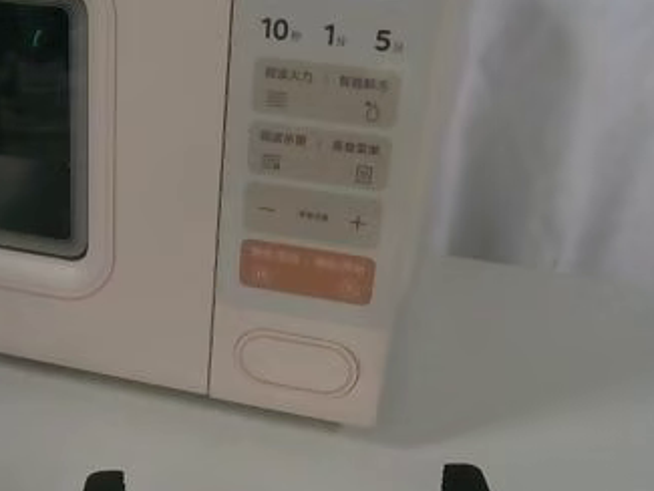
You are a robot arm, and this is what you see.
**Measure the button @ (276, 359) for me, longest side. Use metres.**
Approx. 0.056 meters.

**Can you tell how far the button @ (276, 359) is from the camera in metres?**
Approx. 0.364 meters.

